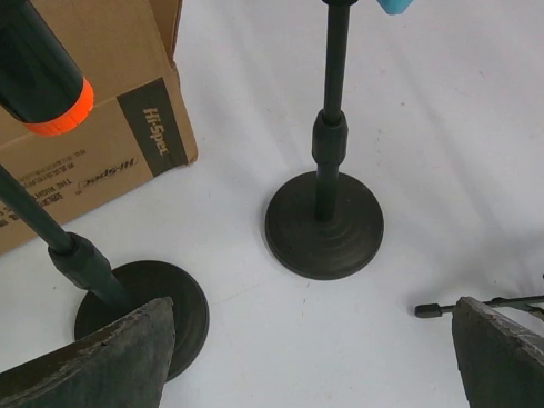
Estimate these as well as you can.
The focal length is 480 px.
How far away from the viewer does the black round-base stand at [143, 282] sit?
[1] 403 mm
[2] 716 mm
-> 1
